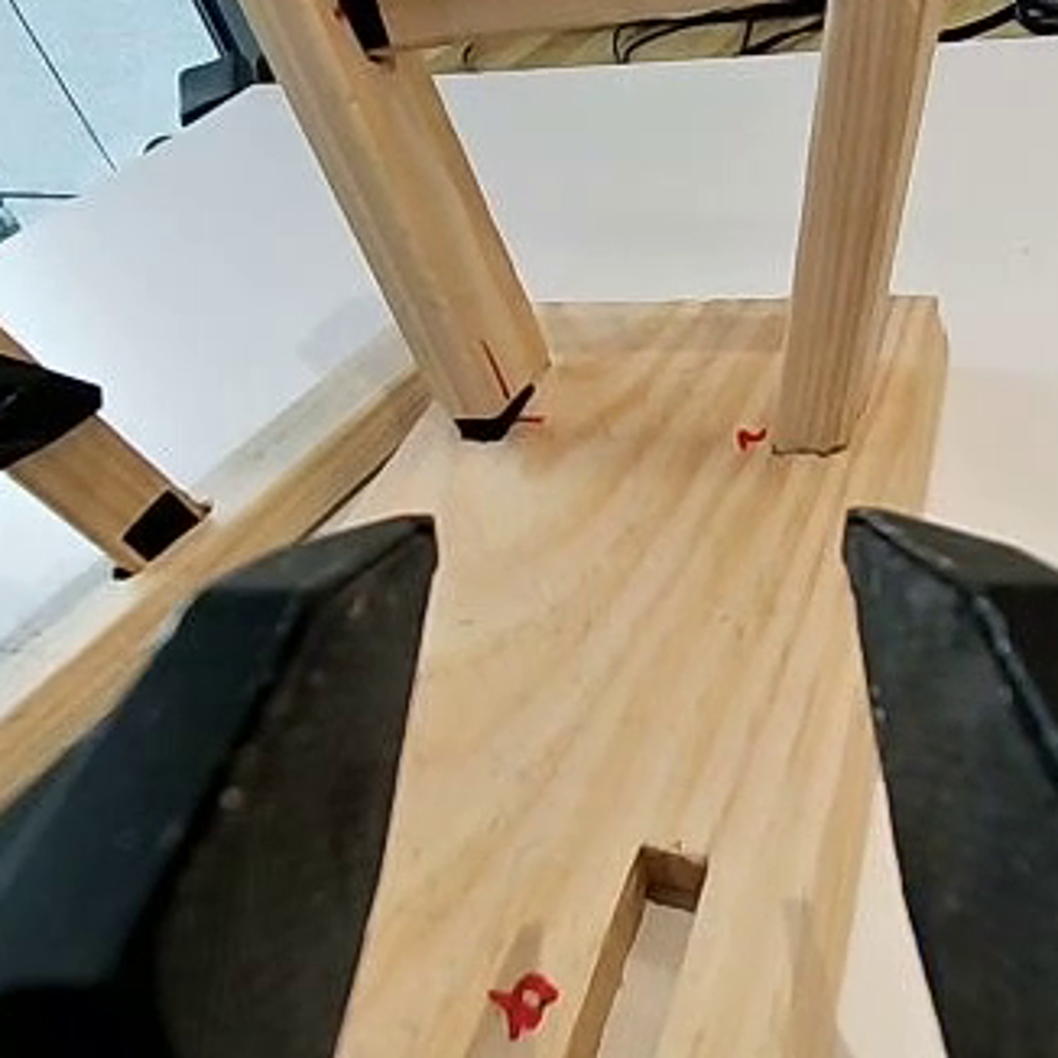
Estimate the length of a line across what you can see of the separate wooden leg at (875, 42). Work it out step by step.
Real span ≈ 2.0 cm
Endpoints: (827, 36), (933, 51)
Span in the image = sqrt((933 - 827)^2 + (51 - 36)^2) = 107 px
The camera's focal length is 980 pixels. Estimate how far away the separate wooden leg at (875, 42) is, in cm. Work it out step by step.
Depth = focal length * real span / span in the image = 980 * 2.0 / 107 = 18.3 cm
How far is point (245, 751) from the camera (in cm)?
6.1
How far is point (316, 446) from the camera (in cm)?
28.7
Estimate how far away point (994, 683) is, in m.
0.067
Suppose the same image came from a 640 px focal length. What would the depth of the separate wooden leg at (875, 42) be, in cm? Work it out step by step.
Depth = focal length * real span / span in the image = 640 * 2.0 / 107 = 12.0 cm
